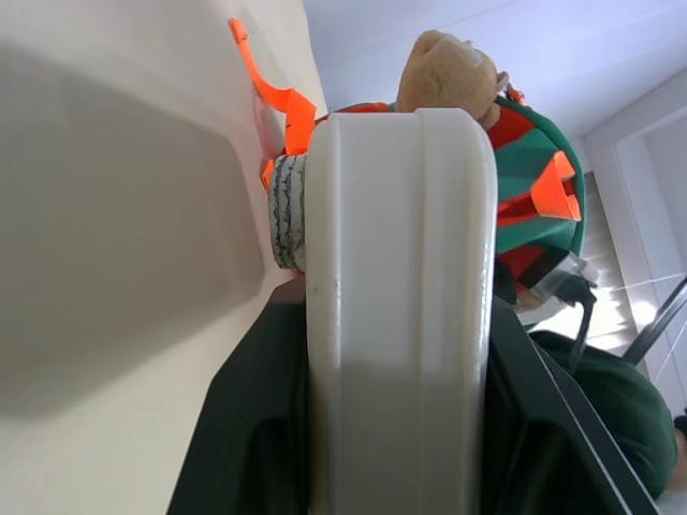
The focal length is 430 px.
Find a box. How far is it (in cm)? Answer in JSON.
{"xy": [398, 300], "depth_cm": 6.2}
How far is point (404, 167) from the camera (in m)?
0.064
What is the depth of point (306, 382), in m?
0.063
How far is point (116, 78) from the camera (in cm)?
14.8
